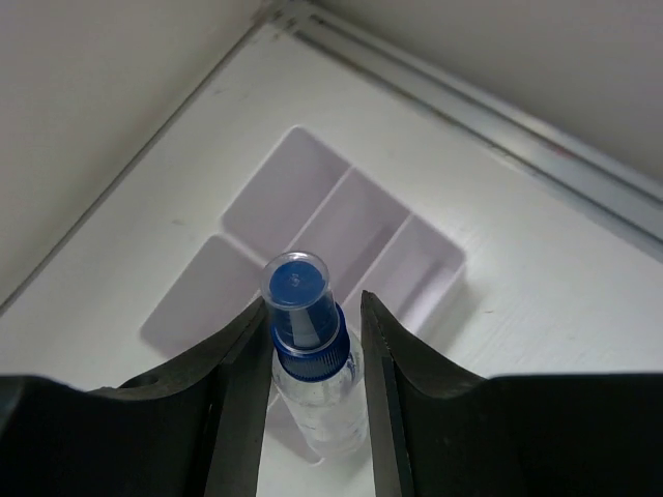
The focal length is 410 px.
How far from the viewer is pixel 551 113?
0.395m

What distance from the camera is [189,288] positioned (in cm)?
29.3

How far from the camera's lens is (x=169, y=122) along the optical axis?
53.0cm

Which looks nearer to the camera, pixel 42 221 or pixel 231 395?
pixel 231 395

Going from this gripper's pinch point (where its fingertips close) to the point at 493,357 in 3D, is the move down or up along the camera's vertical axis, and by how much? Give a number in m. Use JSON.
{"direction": "down", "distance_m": 0.067}

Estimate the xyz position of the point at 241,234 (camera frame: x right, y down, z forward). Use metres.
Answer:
(-0.065, -0.012, 0.291)

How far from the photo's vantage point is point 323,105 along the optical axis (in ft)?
1.510

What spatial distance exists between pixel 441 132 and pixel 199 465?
0.395 meters

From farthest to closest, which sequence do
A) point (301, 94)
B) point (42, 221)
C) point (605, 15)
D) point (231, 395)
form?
point (42, 221), point (301, 94), point (605, 15), point (231, 395)

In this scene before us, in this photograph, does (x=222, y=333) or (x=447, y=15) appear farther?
(x=447, y=15)

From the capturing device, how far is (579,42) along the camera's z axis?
1.043 feet

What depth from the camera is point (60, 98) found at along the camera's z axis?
442 millimetres

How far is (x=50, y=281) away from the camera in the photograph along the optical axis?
1.684 ft

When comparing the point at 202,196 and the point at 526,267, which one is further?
the point at 202,196

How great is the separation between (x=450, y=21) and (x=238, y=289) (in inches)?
13.12

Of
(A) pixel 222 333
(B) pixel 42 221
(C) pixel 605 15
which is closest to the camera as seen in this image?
(A) pixel 222 333

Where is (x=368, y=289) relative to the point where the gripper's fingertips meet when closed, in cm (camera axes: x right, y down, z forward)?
(3.0, 0.8, 14.4)

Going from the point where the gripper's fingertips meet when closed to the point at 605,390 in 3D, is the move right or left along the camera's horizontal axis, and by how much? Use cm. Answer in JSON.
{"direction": "right", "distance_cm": 2.7}

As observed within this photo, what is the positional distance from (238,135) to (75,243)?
25.5cm

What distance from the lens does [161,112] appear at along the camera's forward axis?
1.758ft

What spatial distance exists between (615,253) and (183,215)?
431 millimetres

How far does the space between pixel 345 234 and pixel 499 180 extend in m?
0.169

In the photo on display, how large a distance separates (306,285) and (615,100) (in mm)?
354

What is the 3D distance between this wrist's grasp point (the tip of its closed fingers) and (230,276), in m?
0.163

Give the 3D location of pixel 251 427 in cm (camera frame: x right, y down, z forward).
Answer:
(-2.0, 4.4, 10.1)

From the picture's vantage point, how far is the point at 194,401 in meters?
0.062

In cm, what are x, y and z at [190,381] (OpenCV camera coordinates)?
(-2.6, 2.4, 7.4)
